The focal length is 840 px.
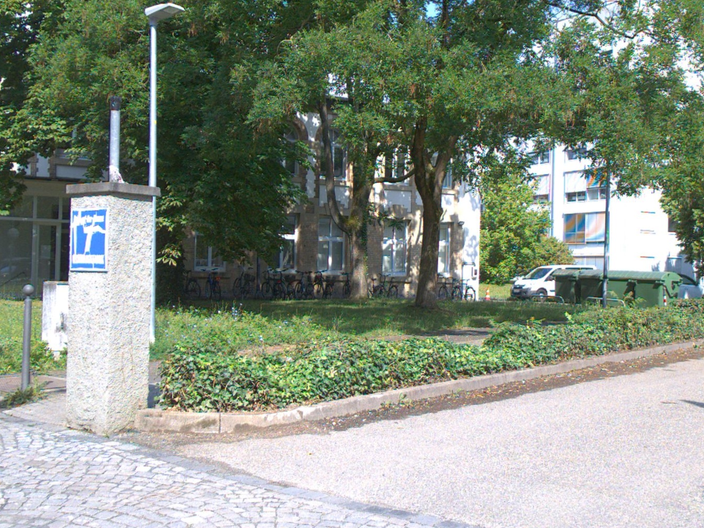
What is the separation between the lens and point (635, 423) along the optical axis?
8.09m

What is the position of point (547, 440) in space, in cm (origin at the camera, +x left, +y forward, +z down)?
(-166, 715, 143)

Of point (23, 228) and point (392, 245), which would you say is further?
point (392, 245)

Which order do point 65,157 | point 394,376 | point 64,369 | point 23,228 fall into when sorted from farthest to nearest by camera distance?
point 65,157, point 23,228, point 64,369, point 394,376

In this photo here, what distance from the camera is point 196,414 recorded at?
7.13m

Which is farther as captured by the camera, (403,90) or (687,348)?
(687,348)

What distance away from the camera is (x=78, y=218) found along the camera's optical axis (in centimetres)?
2894

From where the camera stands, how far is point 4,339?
10.6 metres

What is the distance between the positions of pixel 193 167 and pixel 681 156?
994cm

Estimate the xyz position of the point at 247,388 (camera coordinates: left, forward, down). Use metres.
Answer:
(0.92, 7.42, 1.05)

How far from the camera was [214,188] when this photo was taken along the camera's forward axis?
1759 centimetres

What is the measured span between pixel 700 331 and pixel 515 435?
39.3 ft

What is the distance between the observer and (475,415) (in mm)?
8190

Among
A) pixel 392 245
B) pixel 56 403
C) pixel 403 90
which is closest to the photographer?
pixel 56 403

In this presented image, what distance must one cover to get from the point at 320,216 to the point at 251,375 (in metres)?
26.5

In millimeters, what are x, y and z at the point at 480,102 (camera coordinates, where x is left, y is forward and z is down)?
(-1934, 12658, -2322)

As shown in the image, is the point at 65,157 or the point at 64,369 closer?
the point at 64,369

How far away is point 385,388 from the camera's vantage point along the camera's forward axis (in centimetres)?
854

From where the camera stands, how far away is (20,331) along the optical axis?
493 inches

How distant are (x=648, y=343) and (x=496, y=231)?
35978 mm

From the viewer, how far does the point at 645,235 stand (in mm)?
60477

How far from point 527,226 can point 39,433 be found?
4706cm

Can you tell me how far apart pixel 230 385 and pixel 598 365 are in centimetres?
695
